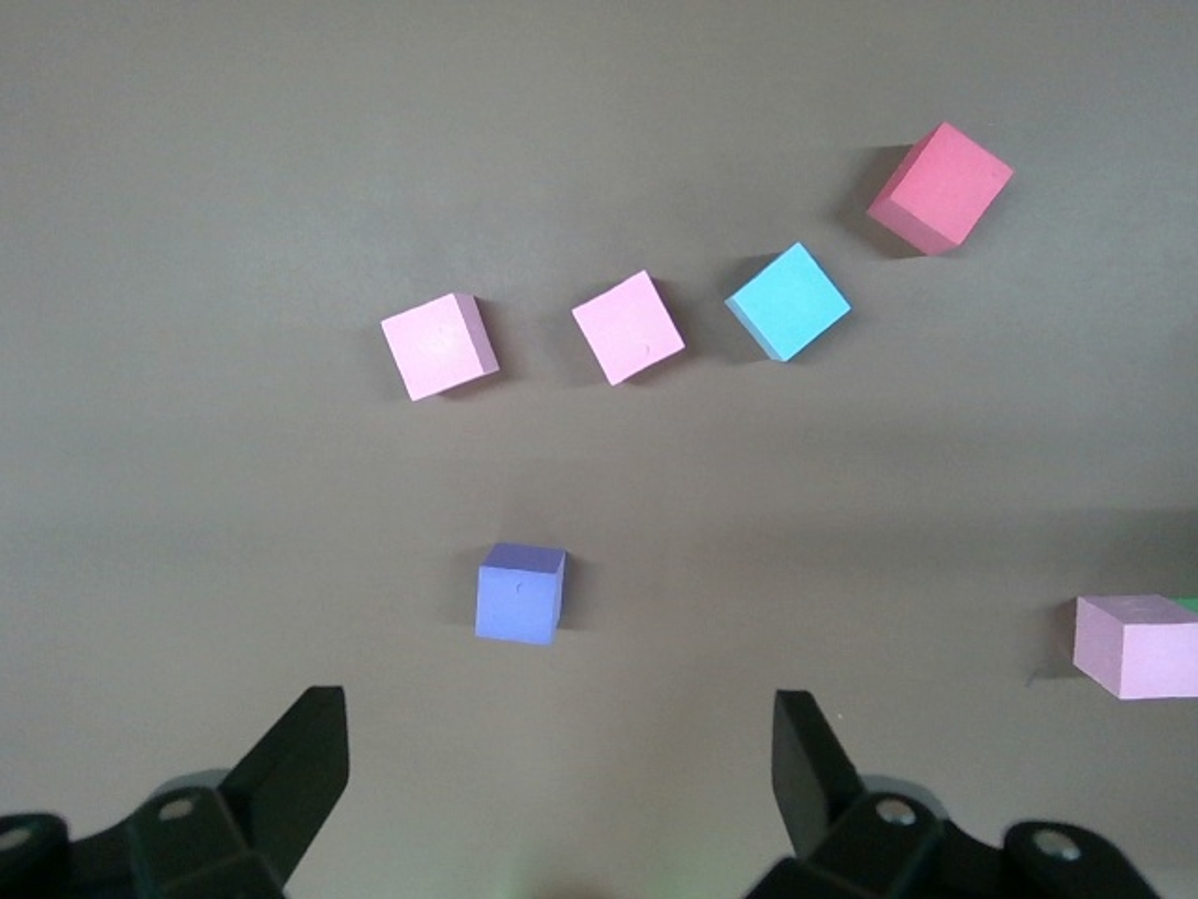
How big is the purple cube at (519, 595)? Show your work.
Real size ≈ 7.7 cm
Edges: (515, 641), (525, 546)
Size in the image = √((525 − 515)² + (641 − 546)²) = 96 px
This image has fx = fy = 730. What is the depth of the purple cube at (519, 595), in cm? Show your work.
Distance = focal length × real size ÷ size in the image = 730 × 7.7 ÷ 96 = 58.6 cm
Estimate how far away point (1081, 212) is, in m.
0.54
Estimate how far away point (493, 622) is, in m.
0.57
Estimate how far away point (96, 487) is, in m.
0.63
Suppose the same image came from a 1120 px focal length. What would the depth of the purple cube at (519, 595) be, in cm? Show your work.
Distance = focal length × real size ÷ size in the image = 1120 × 7.7 ÷ 96 = 89.8 cm
